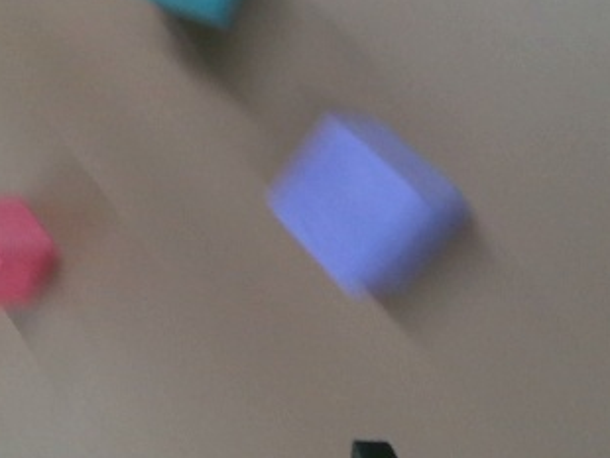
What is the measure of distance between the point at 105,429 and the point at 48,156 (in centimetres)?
21.2

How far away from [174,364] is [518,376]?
22.4 cm

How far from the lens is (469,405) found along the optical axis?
419mm

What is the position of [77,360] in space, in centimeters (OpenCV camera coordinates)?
(-17.1, 10.0, 56.3)

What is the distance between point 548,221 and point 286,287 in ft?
0.509

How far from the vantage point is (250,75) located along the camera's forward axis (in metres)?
0.478

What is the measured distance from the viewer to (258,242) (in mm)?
480

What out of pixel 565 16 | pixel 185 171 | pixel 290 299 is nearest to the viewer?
pixel 565 16

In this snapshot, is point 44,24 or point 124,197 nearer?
point 124,197

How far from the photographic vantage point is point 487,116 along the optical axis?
408mm

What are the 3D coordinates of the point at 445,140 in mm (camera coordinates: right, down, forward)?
(73, -48, 419)

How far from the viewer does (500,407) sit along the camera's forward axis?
16.19 inches

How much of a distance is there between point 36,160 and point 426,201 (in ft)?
1.134

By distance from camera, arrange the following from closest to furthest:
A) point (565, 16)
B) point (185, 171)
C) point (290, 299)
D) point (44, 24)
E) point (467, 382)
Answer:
point (565, 16) < point (467, 382) < point (290, 299) < point (185, 171) < point (44, 24)

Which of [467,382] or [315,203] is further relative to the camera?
[467,382]

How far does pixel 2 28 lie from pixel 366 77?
33.7 centimetres

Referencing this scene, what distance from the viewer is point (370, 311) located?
0.445 meters

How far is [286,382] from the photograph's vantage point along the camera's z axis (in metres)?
0.474

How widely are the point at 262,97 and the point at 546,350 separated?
0.704 feet

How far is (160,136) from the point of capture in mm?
517

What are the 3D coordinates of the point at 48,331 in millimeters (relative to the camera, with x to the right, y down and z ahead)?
(-200, 80, 578)

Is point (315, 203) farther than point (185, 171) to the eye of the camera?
No

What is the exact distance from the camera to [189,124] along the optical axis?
0.503m
